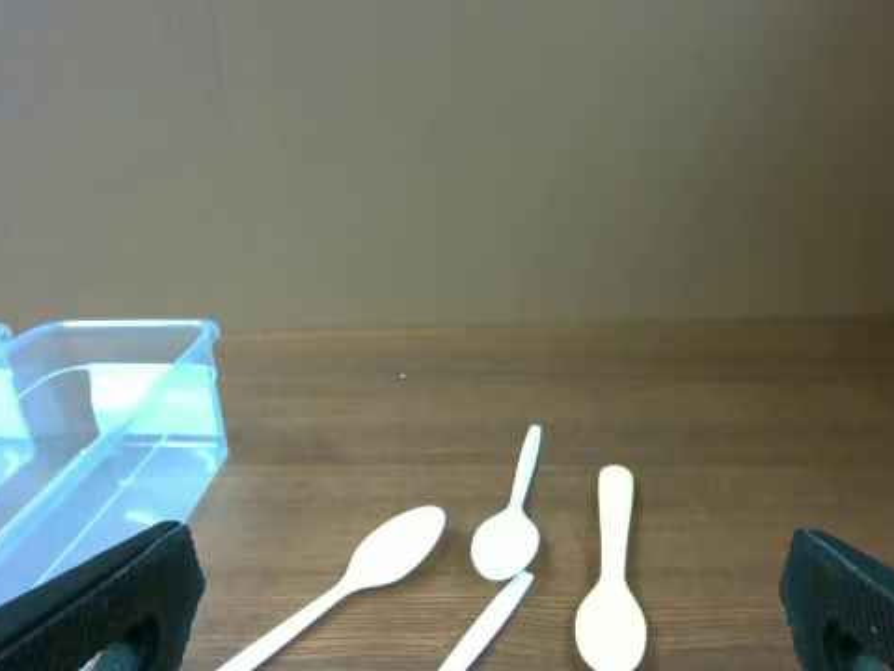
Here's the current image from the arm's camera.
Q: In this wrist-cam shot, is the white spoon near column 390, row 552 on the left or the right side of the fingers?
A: left
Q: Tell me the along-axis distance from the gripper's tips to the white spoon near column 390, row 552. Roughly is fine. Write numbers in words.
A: nineteen centimetres
